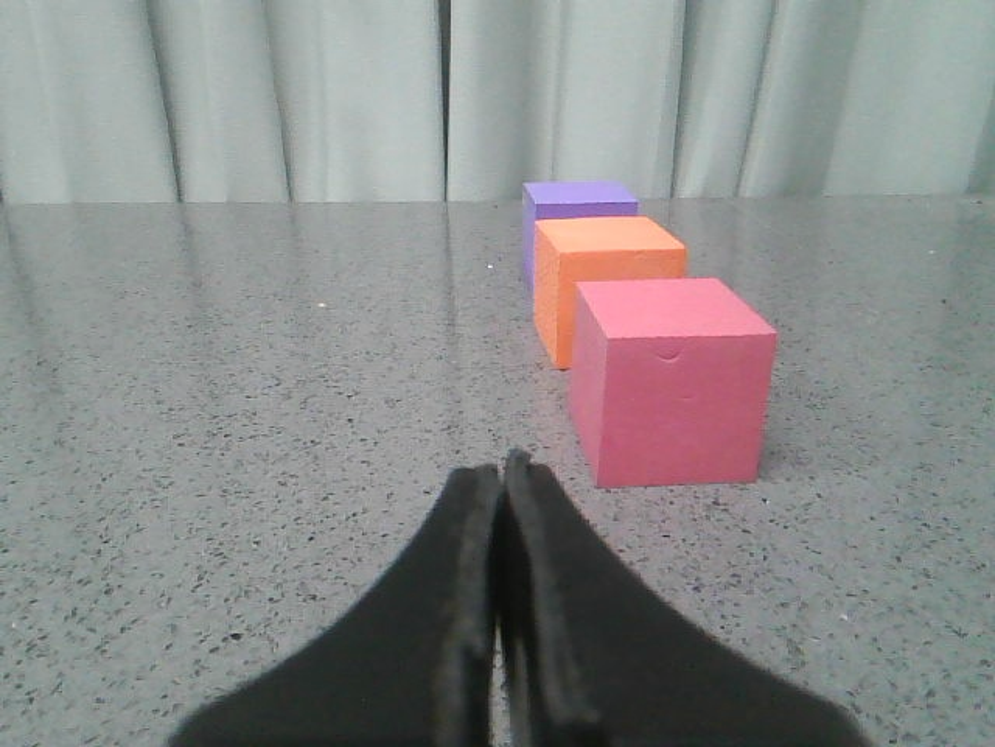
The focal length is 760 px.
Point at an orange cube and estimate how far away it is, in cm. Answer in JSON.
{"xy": [619, 248], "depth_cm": 35.8}
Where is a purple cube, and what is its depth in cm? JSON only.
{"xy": [544, 198], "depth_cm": 45.6}
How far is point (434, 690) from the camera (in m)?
0.062
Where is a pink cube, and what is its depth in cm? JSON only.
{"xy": [672, 354], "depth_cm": 26.2}
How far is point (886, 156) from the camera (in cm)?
72.5
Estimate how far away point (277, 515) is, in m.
0.266
